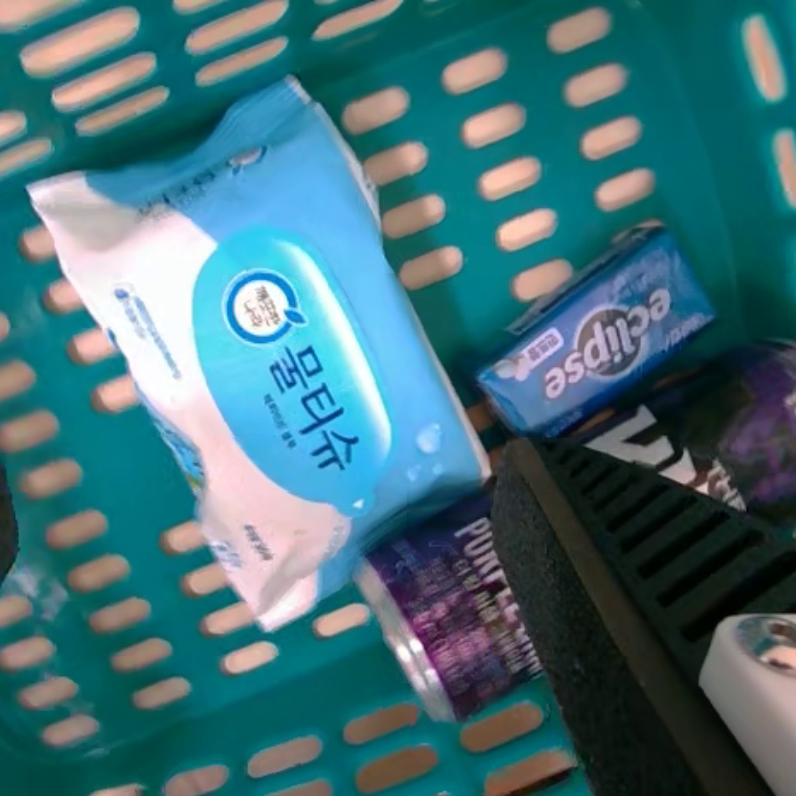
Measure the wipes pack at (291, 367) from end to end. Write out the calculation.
Real span ≈ 12.5 cm
Endpoints: (179, 159), (381, 534)
Span in the image = √((381 - 179)² + (534 - 159)²) = 426 px
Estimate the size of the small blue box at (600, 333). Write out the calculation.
Real span ≈ 7.6 cm
Endpoints: (499, 415), (687, 265)
Span in the image = √((687 - 499)² + (415 - 265)²) = 241 px
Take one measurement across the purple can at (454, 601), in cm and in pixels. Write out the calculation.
Real span ≈ 5.2 cm
Endpoints: (417, 526), (501, 696)
Span in the image = √((501 - 417)² + (696 - 526)²) = 190 px
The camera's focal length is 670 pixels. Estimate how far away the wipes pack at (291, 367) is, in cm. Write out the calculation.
Depth = focal length · real span / span in the image = 670 · 12.5 / 426 = 19.7 cm
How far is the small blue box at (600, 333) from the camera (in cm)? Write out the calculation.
Depth = focal length · real span / span in the image = 670 · 7.6 / 241 = 21.1 cm
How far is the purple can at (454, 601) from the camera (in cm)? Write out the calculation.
Depth = focal length · real span / span in the image = 670 · 5.2 / 190 = 18.3 cm
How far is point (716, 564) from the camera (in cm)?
8.1
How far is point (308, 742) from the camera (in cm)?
22.1
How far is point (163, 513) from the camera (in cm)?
23.2
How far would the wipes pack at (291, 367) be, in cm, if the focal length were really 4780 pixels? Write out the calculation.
Depth = focal length · real span / span in the image = 4780 · 12.5 / 426 = 140.3 cm
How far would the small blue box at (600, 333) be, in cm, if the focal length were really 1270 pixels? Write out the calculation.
Depth = focal length · real span / span in the image = 1270 · 7.6 / 241 = 40.0 cm
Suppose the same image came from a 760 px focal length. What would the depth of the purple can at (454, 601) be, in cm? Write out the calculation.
Depth = focal length · real span / span in the image = 760 · 5.2 / 190 = 20.8 cm
